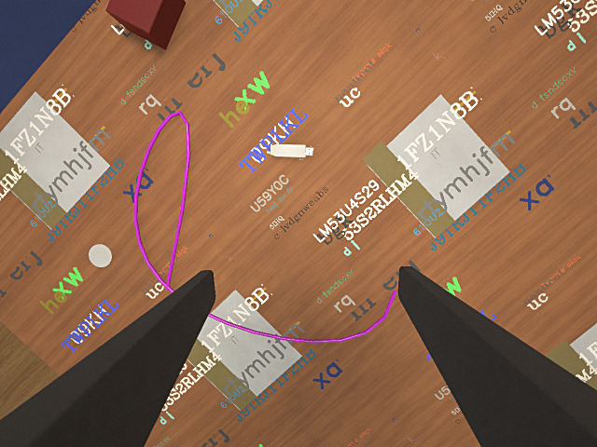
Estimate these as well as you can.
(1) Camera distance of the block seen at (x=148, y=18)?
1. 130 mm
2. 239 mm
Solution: 2
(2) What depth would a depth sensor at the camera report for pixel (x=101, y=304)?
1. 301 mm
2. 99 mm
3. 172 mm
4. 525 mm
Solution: 1
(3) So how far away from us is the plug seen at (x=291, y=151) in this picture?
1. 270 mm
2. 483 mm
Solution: 1
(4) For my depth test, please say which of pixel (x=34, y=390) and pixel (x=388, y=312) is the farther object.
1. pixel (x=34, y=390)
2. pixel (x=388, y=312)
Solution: 1
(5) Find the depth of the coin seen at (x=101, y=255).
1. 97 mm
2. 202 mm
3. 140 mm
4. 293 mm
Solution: 4
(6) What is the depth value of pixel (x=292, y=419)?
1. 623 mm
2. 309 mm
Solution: 2
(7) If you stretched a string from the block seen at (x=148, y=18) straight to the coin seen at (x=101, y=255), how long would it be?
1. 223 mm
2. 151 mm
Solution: 1
